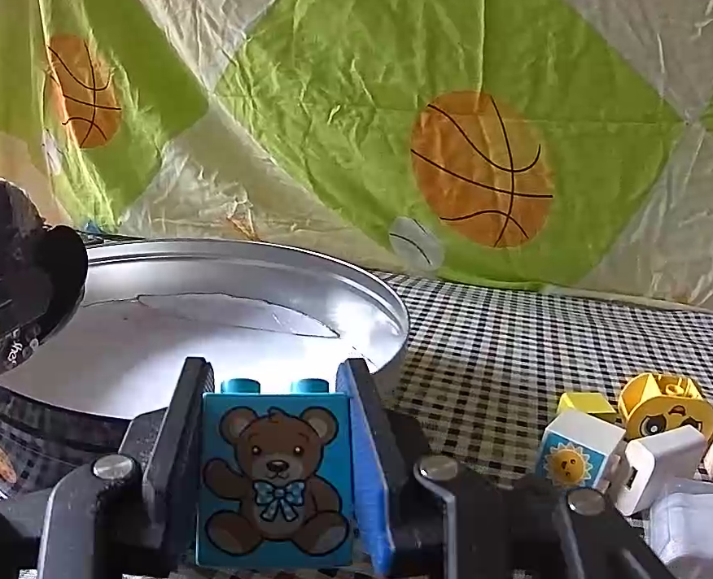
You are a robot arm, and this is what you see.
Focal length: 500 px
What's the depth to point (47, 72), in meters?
0.554 m

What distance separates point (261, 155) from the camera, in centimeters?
55.8 cm

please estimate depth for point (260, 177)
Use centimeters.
56.9 cm

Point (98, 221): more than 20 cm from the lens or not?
yes

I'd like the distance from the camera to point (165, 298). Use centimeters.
39.5 cm

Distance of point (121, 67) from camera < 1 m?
yes

